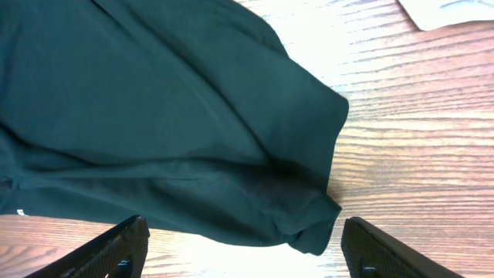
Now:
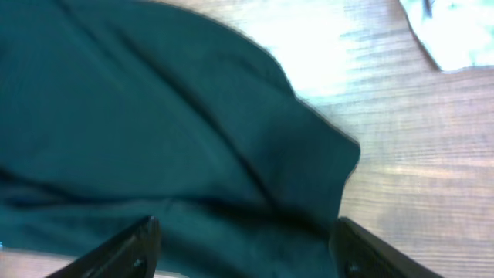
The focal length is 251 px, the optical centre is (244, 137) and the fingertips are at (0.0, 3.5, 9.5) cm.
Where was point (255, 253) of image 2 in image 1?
[255, 202]
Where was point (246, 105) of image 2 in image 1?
[245, 69]
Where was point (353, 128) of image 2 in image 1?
[343, 87]
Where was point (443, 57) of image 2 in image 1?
[422, 18]
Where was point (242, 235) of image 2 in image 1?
[244, 188]
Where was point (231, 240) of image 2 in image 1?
[233, 193]
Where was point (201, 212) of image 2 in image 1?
[205, 170]
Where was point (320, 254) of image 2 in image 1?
[316, 200]
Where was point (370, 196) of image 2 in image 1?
[359, 150]
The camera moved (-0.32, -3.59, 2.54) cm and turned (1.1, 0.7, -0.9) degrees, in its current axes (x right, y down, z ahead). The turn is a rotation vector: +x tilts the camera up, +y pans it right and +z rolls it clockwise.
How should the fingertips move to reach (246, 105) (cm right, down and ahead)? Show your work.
In image 1: (245, 69)
Lens distortion: small
Corrected for the turn = (245, 69) rotated by (-1.1, -0.7, 0.9) degrees = (243, 74)
Parallax in y = 74 - 105 = -31 px
Pixels from centre = 74 - 137 = -63 px
Depth = (focal length × move down - pixels from centre × move ahead) / parallax = (251 × (-3.59) - (-63) × 2.54) / (-31) = (-901.09 - (-160.02)) / (-31) = -741.07 / (-31) = 23.9 cm
Right of the camera = (x - centre x) × depth / focal length = (246 - 244) × 23.9 / 251 = 0.2 cm
Down from the camera = (y - centre y) × depth / focal length = (105 - 137) × 23.9 / 251 = -3.0 cm
From the fingertips = (right, down, depth) - fingertips = (0.2, -3.0, 23.9) - (0.0, 3.5, 9.5) = (0.2, -6.5, 14.4) cm
Between the fingers? no
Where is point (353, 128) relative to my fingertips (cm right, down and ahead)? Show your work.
In image 1: (343, 87)
Lens distortion: small
Corrected for the turn = (343, 87) rotated by (-1.1, -0.7, 0.9) degrees = (340, 94)
Parallax in y = 94 - 128 = -34 px
Pixels from centre = 94 - 137 = -43 px
Depth = (focal length × move down - pixels from centre × move ahead) / parallax = (251 × (-3.59) - (-43) × 2.54) / (-34) = (-901.09 - (-109.22)) / (-34) = -791.87 / (-34) = 23.3 cm
Right of the camera = (x - centre x) × depth / focal length = (353 - 244) × 23.3 / 251 = 10.1 cm
Down from the camera = (y - centre y) × depth / focal length = (128 - 137) × 23.3 / 251 = -0.8 cm
From the fingertips = (right, down, depth) - fingertips = (10.1, -0.8, 23.3) - (0.0, 3.5, 9.5) = (10.1, -4.3, 13.8) cm
Between the fingers? no
